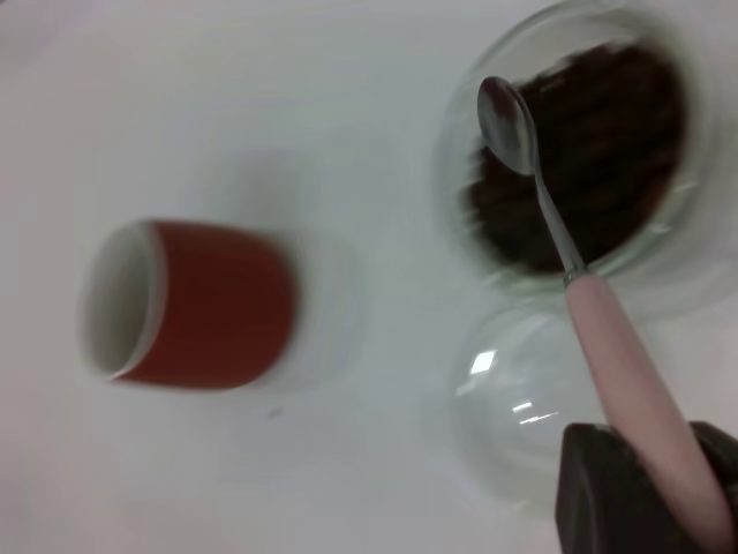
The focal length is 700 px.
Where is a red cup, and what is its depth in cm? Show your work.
Position in the image: (190, 306)
Edges: (86, 293), (294, 317)
Size in the image = sqrt((294 - 86)^2 + (317 - 293)^2) = 209 px
Actual size: about 11.0 cm
Distance = focal length * actual size / size in the image = 700 * 11.0 / 209 = 36.8 cm
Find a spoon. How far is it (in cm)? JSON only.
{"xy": [652, 432], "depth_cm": 11.0}
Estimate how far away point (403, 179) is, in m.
0.35
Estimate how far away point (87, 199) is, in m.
0.58
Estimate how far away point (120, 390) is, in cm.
51.0
